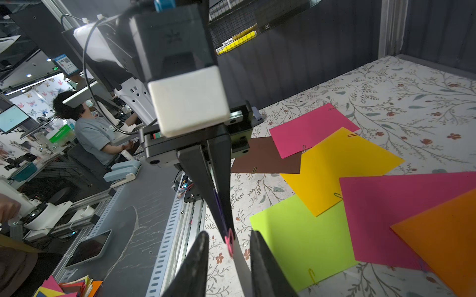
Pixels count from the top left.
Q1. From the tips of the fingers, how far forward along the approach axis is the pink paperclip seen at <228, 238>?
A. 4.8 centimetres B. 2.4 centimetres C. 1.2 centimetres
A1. B. 2.4 centimetres

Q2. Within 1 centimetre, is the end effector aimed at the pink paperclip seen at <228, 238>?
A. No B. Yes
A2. A. No

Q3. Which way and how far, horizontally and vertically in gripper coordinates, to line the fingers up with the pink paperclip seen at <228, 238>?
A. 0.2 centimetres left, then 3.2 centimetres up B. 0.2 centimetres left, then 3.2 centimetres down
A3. B. 0.2 centimetres left, then 3.2 centimetres down

